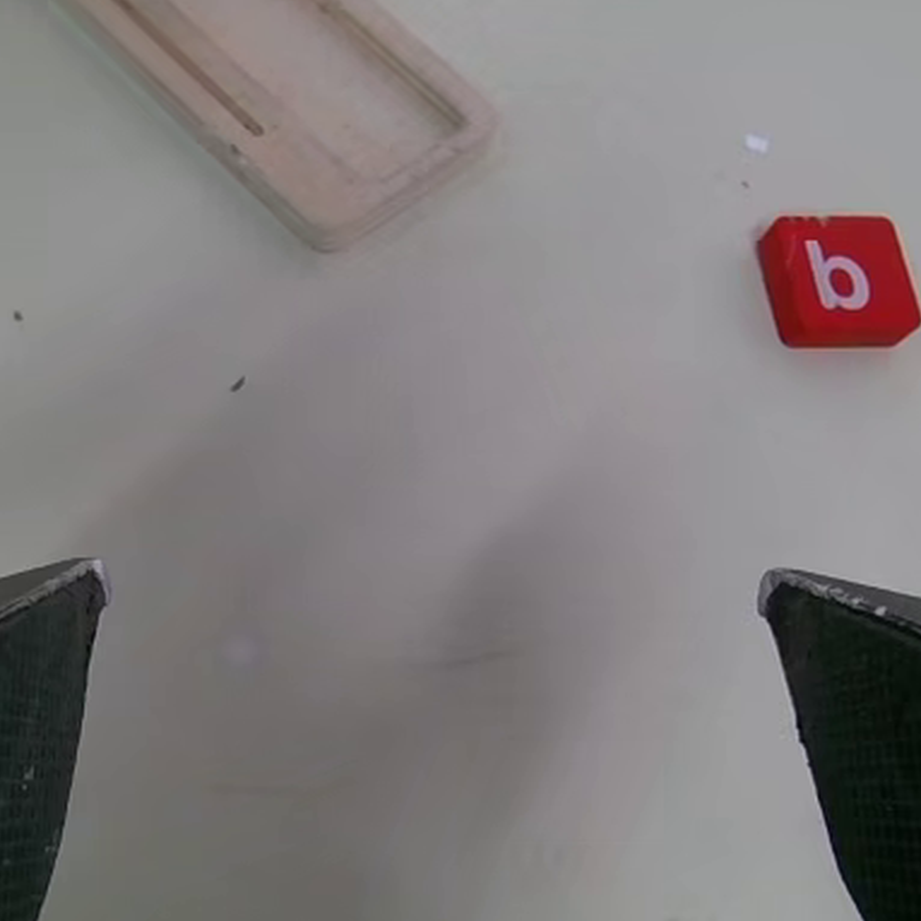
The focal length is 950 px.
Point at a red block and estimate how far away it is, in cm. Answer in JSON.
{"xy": [840, 277], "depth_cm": 21.4}
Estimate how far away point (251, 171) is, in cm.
21.9
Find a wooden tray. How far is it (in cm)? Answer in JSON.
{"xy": [284, 68], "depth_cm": 23.2}
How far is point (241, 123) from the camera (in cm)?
22.4
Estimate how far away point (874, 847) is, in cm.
8.0
